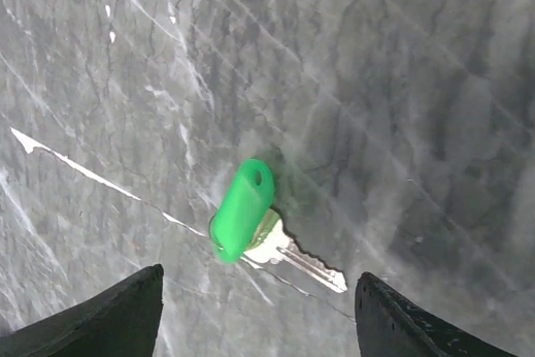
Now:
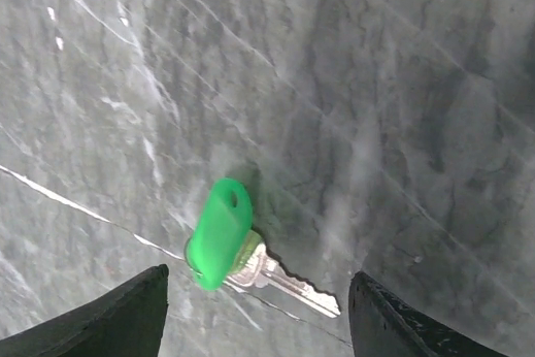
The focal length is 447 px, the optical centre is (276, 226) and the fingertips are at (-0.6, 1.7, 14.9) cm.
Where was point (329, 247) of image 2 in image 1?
[340, 226]
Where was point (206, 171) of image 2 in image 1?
[234, 155]
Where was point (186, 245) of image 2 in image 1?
[209, 222]
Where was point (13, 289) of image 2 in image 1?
[42, 263]
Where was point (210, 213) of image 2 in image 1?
[235, 192]
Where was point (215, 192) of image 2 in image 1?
[241, 173]
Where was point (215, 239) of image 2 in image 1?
[237, 218]
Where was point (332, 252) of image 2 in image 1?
[343, 231]
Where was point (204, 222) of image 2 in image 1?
[228, 201]
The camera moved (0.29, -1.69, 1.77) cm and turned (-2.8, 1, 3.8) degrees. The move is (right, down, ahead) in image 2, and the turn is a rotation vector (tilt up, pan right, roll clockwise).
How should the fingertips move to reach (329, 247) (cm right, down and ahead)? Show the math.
Same point in image 1: (340, 226)
Lens distortion: small
With the camera's turn undone = (340, 226) rotated by (2.8, -1, -3.8) degrees = (331, 200)
Disparity in y = 200 - 247 = -47 px
Pixels from centre = 200 - 226 = -26 px
Depth = (focal length * move down - pixels from centre * move ahead) / disparity = (447 * (-1.69) - (-26) * 1.77) / (-47) = (-755.43 - (-46.02)) / (-47) = -709.41 / (-47) = 15.1 cm
Right of the camera = (x - centre x) * depth / focal length = (329 - 276) * 15.1 / 447 = 1.8 cm
Down from the camera = (y - centre y) * depth / focal length = (247 - 226) * 15.1 / 447 = 0.7 cm
Offset = (right, down, depth) - fingertips = (1.8, 0.7, 15.1) - (-0.6, 1.7, 14.9) = (2.4, -1.0, 0.2) cm
Between the fingers? maybe
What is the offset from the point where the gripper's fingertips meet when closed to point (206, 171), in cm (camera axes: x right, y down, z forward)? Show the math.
Same point in image 1: (234, 155)
Lens distortion: small
With the camera's turn undone = (234, 155) rotated by (2.8, -1, -3.8) degrees = (220, 136)
Disparity in y = 136 - 171 = -35 px
Pixels from centre = 136 - 226 = -90 px
Depth = (focal length * move down - pixels from centre * move ahead) / disparity = (447 * (-1.69) - (-90) * 1.77) / (-35) = (-755.43 - (-159.3)) / (-35) = -596.13 / (-35) = 17.0 cm
Right of the camera = (x - centre x) * depth / focal length = (206 - 276) * 17.0 / 447 = -2.7 cm
Down from the camera = (y - centre y) * depth / focal length = (171 - 226) * 17.0 / 447 = -2.1 cm
Offset = (right, down, depth) - fingertips = (-2.7, -2.1, 17.0) - (-0.6, 1.7, 14.9) = (-2.1, -3.8, 2.1) cm
Between the fingers? no
